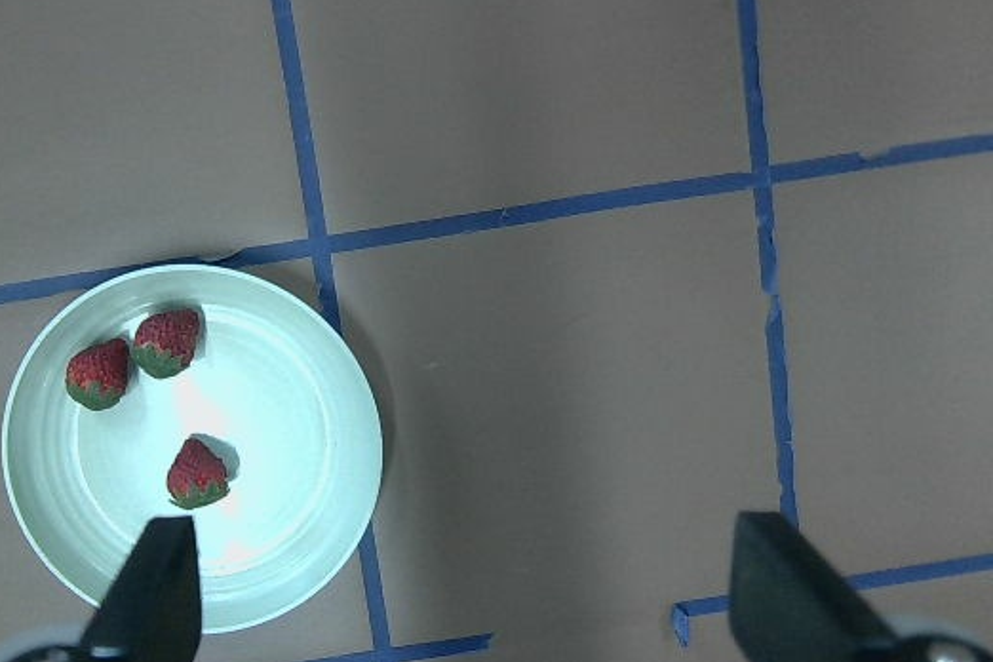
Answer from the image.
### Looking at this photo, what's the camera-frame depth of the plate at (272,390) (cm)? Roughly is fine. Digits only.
48

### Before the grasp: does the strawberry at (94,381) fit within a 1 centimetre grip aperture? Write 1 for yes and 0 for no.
0

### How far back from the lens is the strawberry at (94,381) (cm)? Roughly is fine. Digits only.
45

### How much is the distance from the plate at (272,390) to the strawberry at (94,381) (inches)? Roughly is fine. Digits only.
4

